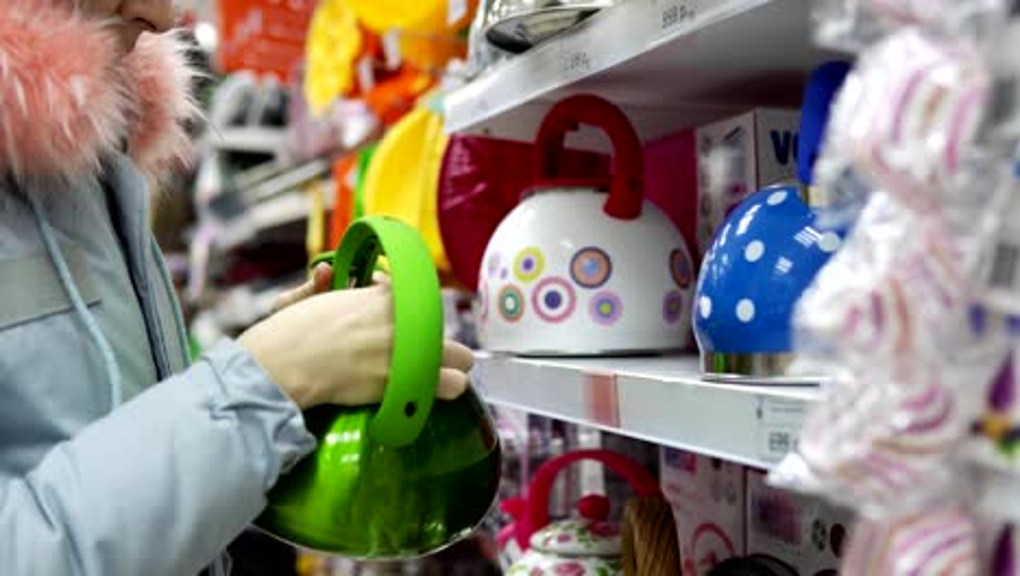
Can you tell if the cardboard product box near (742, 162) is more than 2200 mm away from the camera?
nope
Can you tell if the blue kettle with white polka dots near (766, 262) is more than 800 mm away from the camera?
yep
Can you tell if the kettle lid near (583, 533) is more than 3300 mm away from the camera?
nope
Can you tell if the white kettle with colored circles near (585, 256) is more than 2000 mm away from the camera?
nope
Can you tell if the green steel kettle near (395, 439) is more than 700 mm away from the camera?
yep
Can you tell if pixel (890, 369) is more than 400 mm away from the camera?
yep
